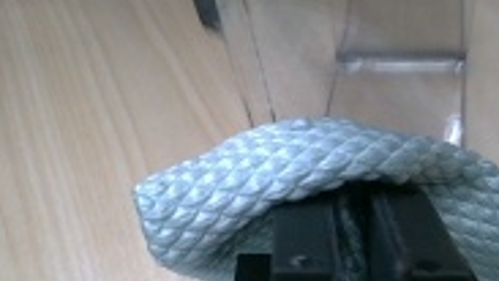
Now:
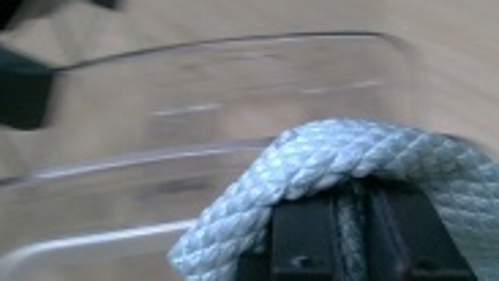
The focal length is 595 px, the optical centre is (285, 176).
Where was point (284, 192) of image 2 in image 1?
moved
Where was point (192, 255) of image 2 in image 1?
moved
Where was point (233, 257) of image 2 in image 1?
moved
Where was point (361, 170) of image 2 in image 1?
moved
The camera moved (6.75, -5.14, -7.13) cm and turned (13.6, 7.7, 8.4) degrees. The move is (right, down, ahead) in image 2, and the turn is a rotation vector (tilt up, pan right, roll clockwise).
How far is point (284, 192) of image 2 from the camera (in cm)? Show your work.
Match in image 1: it moved, so can't triangulate
Depth by eye ≈ 9.2 cm
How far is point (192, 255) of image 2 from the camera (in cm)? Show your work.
Match in image 1: it moved, so can't triangulate
Depth by eye ≈ 9.5 cm
